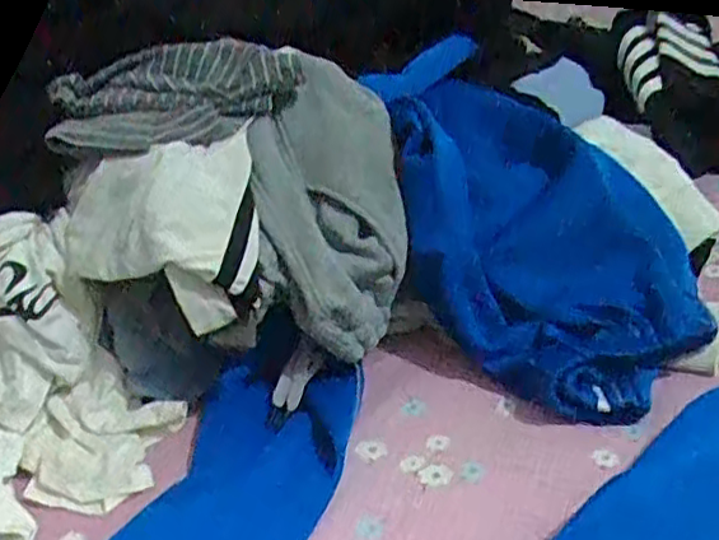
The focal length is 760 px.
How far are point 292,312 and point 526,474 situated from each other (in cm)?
23.1

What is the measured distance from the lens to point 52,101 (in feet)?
2.347

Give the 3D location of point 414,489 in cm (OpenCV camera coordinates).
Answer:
(4.2, 16.9, 58.7)

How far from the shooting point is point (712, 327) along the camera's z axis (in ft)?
2.186

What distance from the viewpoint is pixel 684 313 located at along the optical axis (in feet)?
2.151

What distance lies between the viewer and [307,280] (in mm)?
642

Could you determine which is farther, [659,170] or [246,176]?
[659,170]

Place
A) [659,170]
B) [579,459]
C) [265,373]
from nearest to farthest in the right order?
[579,459]
[265,373]
[659,170]

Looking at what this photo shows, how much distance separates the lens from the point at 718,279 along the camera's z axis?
2.539 feet

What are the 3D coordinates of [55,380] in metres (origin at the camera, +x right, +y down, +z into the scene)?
(-0.269, 0.097, 0.675)

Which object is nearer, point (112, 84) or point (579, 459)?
point (579, 459)

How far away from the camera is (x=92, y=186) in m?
0.676

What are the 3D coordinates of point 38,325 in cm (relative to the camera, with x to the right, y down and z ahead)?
(-27.6, 4.8, 65.7)

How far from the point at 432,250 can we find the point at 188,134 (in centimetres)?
25.0

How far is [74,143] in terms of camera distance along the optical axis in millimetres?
674

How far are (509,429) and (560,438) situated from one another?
41 mm

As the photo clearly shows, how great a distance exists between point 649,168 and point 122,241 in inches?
20.07

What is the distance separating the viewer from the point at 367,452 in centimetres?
62.4

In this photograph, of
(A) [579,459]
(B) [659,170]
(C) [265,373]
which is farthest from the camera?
(B) [659,170]

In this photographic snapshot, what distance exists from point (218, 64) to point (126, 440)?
1.150ft

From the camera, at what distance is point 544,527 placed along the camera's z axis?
1.800 ft

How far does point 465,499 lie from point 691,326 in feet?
0.839
